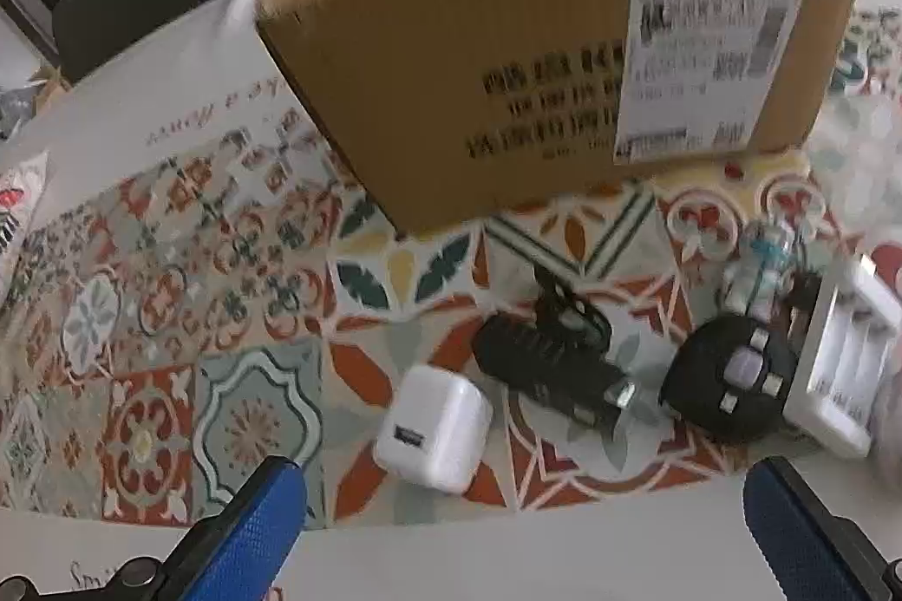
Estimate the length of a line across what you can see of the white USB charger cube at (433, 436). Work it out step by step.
Actual size ≈ 4.5 cm
Edge pixels: (416, 484), (456, 373)
Apparent size = √((456 - 416)² + (484 - 373)²) = 118 px
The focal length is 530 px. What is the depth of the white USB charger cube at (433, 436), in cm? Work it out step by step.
Distance = focal length × actual size / apparent size = 530 × 4.5 / 118 = 20.2 cm
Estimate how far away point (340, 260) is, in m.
0.29
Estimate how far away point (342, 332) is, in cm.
26.7
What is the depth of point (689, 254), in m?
0.25
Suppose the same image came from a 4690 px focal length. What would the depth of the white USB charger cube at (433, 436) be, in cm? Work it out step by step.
Distance = focal length × actual size / apparent size = 4690 × 4.5 / 118 = 178.9 cm
